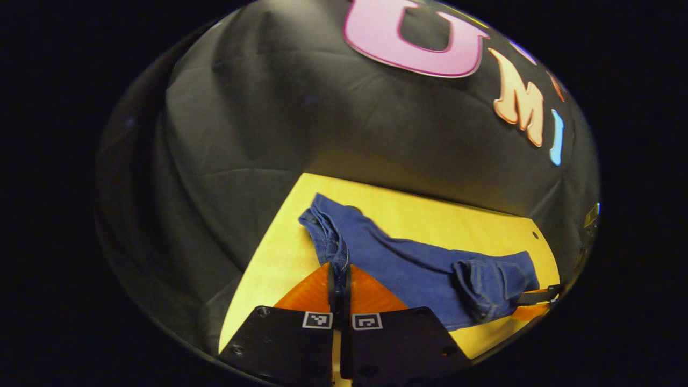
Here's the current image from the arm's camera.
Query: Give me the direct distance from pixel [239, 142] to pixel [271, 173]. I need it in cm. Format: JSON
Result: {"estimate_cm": 12.5}
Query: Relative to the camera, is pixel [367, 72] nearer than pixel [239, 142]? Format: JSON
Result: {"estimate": true}
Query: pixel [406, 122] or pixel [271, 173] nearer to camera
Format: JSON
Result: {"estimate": "pixel [406, 122]"}
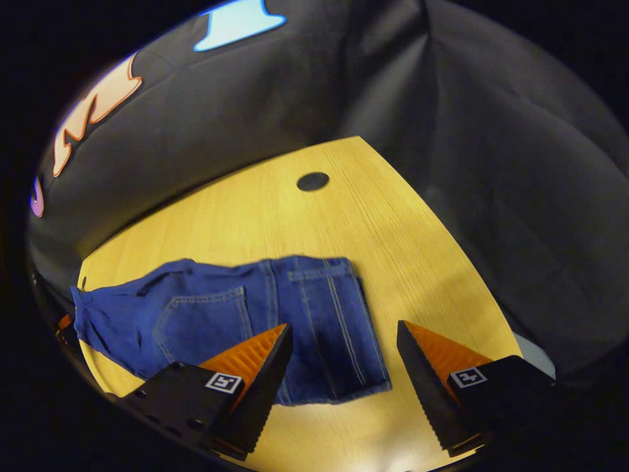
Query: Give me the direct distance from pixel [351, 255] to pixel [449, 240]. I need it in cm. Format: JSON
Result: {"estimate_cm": 11.5}
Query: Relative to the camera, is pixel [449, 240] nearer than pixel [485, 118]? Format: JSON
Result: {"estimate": true}
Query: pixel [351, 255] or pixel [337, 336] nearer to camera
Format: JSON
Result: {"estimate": "pixel [337, 336]"}
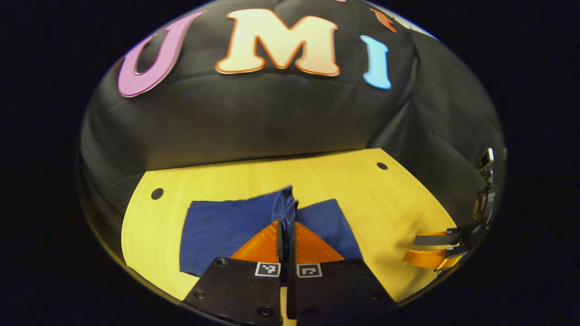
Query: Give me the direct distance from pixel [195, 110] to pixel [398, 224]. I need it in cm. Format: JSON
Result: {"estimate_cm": 64.5}
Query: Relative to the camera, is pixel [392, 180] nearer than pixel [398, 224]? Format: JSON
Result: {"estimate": false}
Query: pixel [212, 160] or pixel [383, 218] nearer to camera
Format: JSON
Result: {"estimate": "pixel [383, 218]"}
